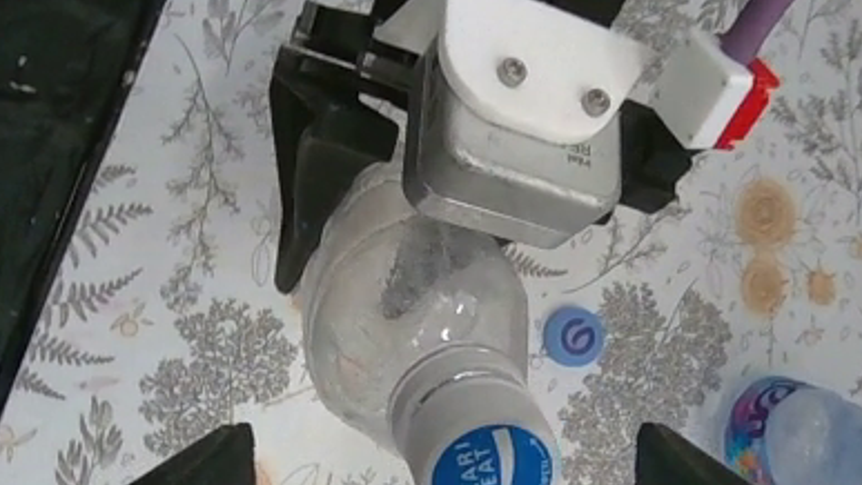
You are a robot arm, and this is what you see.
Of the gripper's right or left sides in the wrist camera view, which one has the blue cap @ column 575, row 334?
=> right
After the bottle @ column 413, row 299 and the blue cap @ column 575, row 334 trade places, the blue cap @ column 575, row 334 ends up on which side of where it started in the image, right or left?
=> left
